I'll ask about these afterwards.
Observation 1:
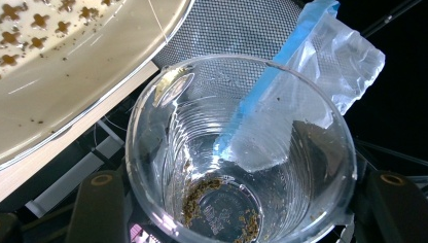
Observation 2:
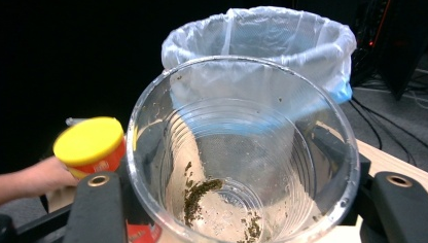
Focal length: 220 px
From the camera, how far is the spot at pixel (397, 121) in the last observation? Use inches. About 57.8 inches
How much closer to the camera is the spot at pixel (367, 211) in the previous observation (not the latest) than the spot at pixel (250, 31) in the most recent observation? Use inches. 13.3 inches
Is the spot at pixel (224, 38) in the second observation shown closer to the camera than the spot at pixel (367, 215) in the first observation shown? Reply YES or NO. NO
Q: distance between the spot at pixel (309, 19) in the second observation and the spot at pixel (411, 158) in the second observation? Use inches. About 52.3 inches
